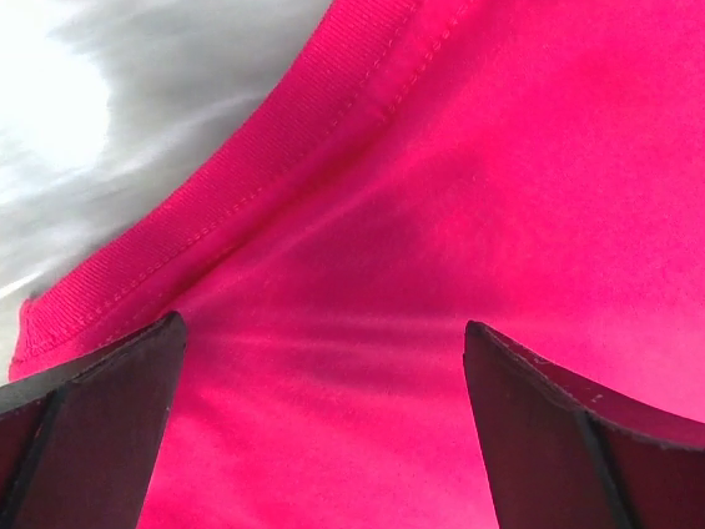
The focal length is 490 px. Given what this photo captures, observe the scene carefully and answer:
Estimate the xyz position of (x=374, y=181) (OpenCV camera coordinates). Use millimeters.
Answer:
(6, -24, 140)

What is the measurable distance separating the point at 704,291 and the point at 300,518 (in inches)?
6.60

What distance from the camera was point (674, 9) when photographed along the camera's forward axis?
0.131 m

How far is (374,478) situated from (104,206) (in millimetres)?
134

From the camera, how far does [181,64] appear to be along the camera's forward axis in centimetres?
11.8

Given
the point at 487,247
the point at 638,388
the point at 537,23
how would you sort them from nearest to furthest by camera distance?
the point at 537,23 → the point at 487,247 → the point at 638,388

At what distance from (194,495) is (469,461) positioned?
103 millimetres

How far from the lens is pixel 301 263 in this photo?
14.7cm

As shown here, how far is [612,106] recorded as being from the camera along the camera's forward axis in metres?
0.142

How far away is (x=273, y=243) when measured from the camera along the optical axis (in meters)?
0.143

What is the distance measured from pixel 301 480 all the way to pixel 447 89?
0.142 metres

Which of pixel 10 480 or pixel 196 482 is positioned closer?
pixel 10 480

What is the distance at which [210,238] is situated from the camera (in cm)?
13.8

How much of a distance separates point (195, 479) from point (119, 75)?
13.1 centimetres

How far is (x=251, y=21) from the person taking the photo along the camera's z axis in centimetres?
11.7

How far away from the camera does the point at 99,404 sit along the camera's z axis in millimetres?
97

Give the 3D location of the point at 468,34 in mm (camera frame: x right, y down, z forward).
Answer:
(31, -61, 129)

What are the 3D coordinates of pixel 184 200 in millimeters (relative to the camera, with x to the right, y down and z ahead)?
(-46, -18, 134)

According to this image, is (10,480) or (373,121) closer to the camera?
(10,480)

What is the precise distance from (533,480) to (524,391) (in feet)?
0.056

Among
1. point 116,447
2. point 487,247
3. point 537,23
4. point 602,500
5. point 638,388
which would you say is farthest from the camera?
point 638,388

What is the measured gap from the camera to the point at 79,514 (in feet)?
0.296
